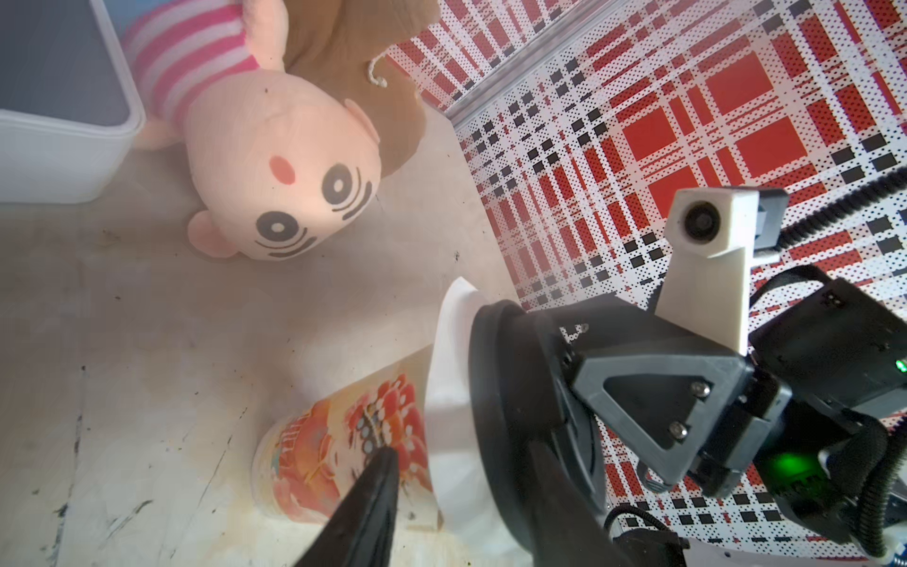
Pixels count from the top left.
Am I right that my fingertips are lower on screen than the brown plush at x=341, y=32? Yes.
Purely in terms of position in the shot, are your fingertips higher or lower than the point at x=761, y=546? In the shot, the fingertips appear higher than the point at x=761, y=546.
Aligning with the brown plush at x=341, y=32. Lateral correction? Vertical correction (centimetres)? It needs 8.8 cm left and 13.6 cm up.
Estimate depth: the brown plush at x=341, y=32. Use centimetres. Around 24.0 cm.
